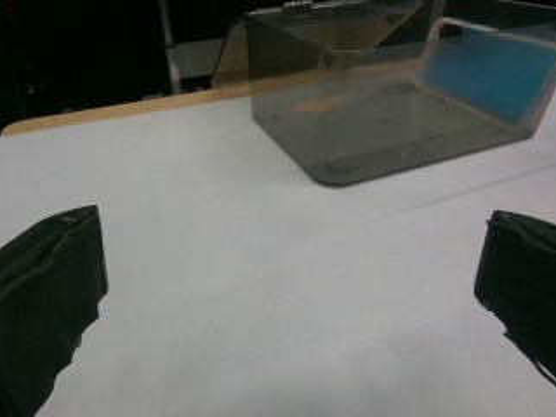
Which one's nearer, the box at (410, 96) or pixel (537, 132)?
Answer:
the box at (410, 96)
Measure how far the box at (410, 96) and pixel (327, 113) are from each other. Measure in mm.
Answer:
59 millimeters
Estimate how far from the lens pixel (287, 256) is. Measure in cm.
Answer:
22.6 centimeters
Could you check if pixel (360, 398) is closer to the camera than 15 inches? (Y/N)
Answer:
Y
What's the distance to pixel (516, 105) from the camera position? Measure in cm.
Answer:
31.1 centimeters
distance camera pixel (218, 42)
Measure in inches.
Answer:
65.7 inches
